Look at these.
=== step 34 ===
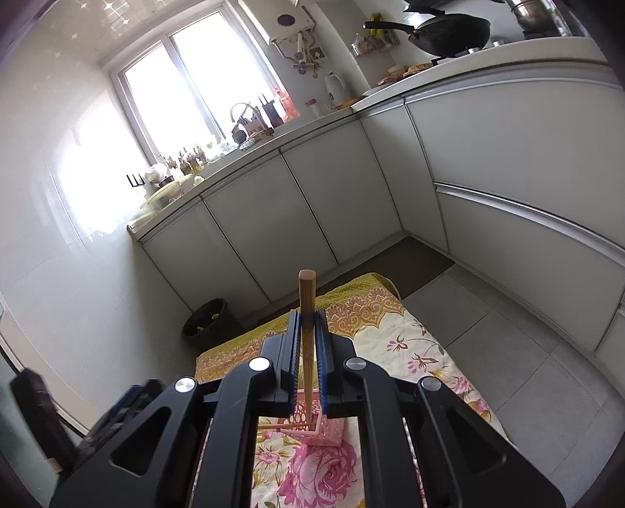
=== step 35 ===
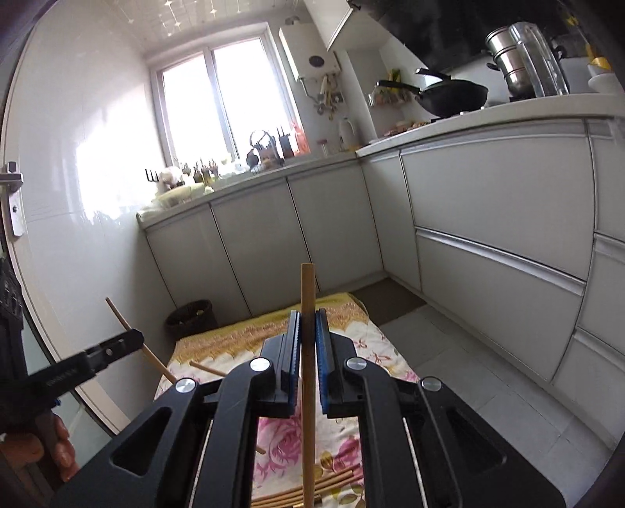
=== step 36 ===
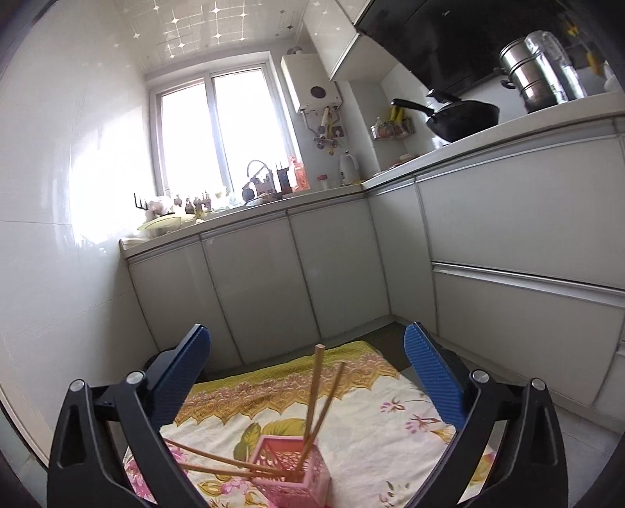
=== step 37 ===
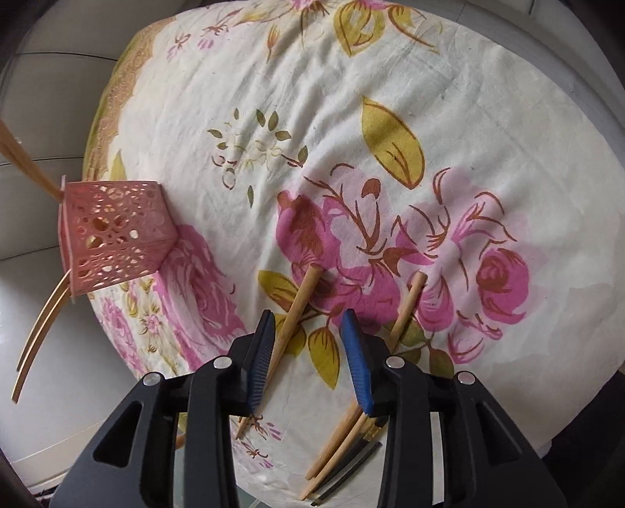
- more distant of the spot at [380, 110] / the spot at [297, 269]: the spot at [297, 269]
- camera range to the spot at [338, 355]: 5 inches
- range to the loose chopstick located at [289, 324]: 6 inches
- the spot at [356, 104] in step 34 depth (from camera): 34 inches
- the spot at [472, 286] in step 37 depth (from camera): 4 inches
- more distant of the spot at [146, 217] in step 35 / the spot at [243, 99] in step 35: the spot at [243, 99] in step 35
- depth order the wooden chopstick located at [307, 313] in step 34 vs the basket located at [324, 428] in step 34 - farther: the basket
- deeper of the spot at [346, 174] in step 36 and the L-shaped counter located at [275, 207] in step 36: the spot at [346, 174] in step 36
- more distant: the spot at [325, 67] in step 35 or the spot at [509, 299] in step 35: the spot at [325, 67] in step 35
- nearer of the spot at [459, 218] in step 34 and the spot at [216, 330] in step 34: the spot at [459, 218] in step 34
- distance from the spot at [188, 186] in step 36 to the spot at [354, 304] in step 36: 55 inches
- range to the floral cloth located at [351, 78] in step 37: 4 inches
